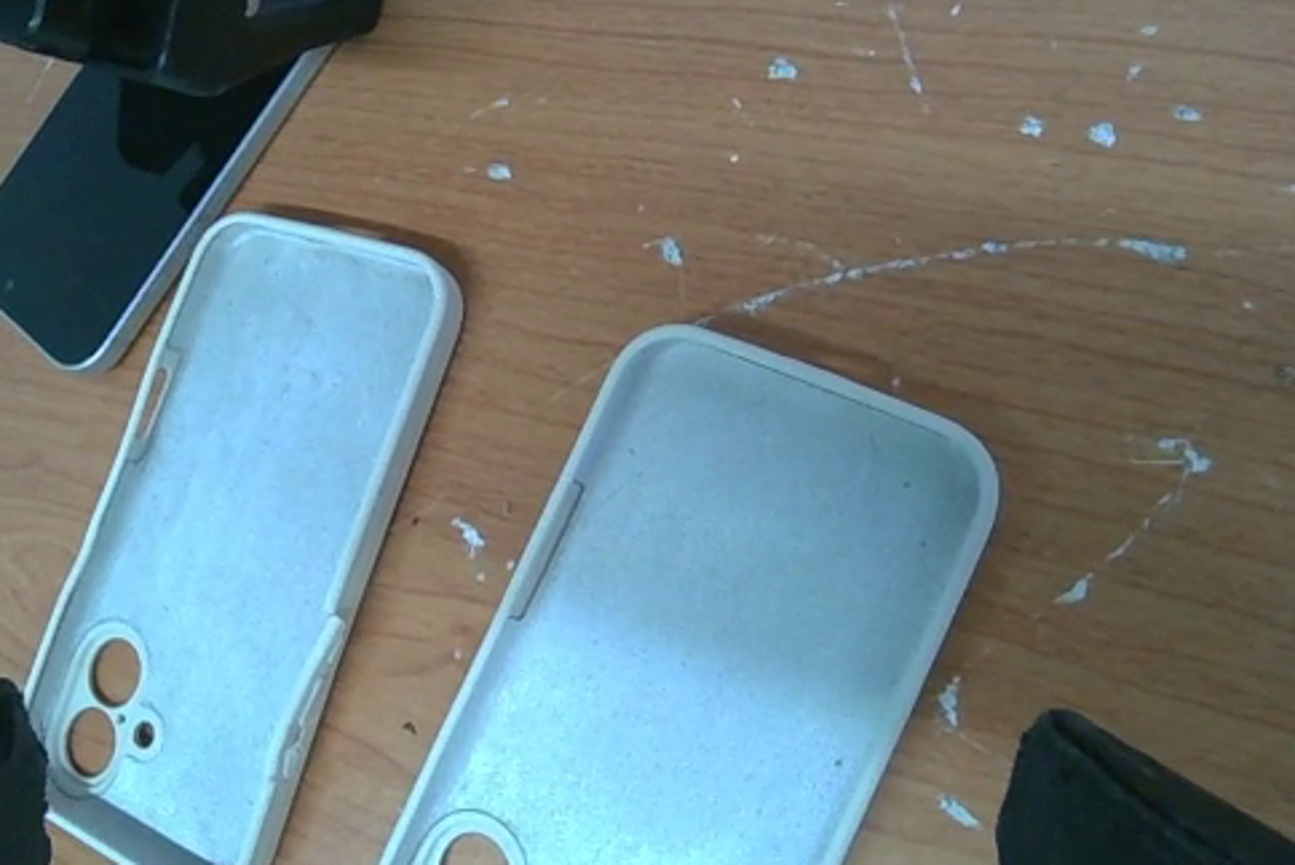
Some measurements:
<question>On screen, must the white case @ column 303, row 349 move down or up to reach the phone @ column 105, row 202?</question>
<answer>Up.</answer>
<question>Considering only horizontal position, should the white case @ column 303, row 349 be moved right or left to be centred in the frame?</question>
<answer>Right.</answer>
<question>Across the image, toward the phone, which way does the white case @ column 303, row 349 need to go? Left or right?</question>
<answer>Left.</answer>
